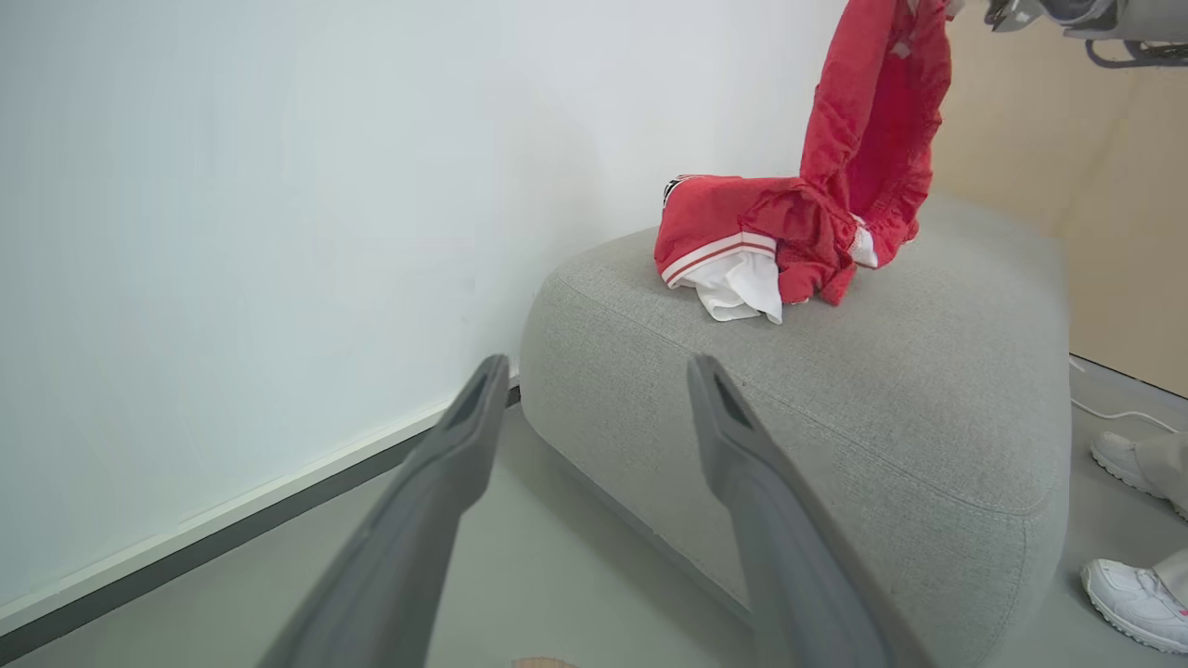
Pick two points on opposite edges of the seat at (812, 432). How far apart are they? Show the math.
Real size ~ 66.2 cm
Edge pixels: (519, 432), (1070, 432)
Size in pixels = 1070 - 519 = 551 px
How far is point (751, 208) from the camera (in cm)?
41.6
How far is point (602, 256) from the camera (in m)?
0.548
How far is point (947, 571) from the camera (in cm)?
31.6
